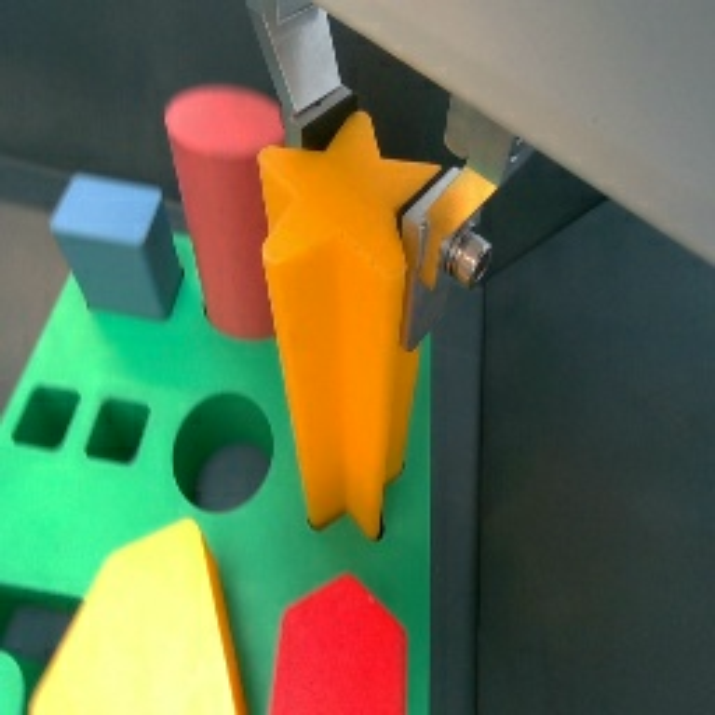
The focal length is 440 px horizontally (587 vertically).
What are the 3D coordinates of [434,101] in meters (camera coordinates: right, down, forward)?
(0.059, -0.134, 0.303)

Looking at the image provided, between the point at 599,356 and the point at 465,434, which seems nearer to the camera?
the point at 599,356

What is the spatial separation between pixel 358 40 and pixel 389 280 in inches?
9.13

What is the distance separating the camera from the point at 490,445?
0.29 m

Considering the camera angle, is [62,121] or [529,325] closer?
[529,325]

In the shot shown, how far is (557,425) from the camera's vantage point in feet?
0.84

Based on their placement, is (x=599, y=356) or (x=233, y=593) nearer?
(x=233, y=593)

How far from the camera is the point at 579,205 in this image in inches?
12.44

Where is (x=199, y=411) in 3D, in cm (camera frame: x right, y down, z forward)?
(-8.3, 2.3, 24.2)

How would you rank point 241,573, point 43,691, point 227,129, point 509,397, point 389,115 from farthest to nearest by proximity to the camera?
point 389,115, point 509,397, point 241,573, point 227,129, point 43,691

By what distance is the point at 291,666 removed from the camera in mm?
144

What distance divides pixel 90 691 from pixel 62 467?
0.11 m

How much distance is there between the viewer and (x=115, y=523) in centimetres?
20.8

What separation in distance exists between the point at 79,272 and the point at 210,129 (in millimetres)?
115

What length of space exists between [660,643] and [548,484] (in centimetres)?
7.6

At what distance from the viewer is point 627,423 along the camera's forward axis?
0.749 ft

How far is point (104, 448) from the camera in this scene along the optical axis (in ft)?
0.79

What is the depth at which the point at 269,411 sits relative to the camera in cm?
23.9

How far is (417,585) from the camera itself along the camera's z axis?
0.21m

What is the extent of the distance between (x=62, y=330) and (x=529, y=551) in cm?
28.0

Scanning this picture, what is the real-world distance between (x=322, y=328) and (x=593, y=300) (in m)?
0.21

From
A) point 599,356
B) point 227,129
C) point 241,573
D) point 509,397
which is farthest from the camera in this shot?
point 509,397

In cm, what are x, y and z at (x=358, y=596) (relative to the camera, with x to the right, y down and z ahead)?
(0.3, 6.4, 15.5)
